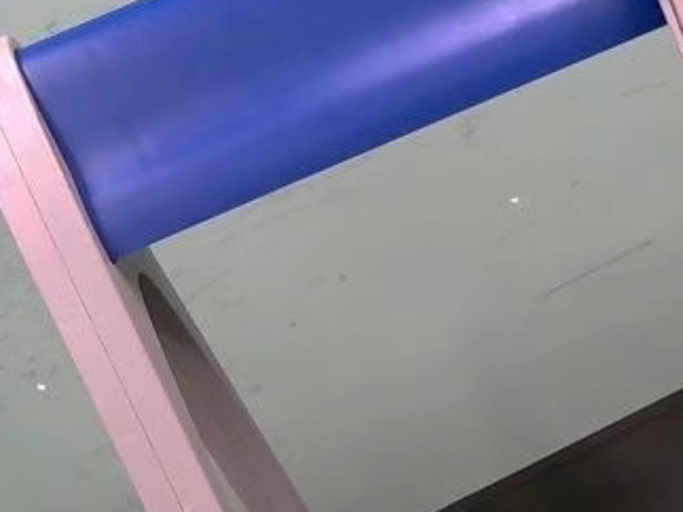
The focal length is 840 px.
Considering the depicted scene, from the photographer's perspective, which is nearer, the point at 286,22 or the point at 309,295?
the point at 286,22

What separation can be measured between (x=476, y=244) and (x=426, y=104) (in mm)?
408

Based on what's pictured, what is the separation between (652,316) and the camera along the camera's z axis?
688 mm

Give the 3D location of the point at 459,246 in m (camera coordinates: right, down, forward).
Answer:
(0.095, -0.007, 0.672)

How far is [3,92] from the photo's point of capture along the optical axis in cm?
27.9

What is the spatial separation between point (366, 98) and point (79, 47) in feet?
0.296

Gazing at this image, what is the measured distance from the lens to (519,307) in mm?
684

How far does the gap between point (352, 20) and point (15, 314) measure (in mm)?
464

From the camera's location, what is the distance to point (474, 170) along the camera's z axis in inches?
26.11

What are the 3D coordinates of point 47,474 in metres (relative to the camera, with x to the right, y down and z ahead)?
(-0.229, 0.173, 0.678)

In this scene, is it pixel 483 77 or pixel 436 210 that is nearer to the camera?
pixel 483 77

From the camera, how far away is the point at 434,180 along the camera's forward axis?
66.2 centimetres

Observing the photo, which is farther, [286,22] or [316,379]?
[316,379]

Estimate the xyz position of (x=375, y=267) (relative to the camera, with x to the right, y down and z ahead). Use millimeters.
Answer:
(28, 10, 670)

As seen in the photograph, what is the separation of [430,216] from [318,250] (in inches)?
3.60

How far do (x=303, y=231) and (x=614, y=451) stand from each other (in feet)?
1.098

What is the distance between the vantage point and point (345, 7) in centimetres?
27.6

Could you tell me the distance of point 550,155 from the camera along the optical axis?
66.5cm

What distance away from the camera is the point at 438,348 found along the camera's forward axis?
68.6 cm

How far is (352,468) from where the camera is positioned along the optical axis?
69.7 cm

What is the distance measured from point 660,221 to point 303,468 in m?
0.363
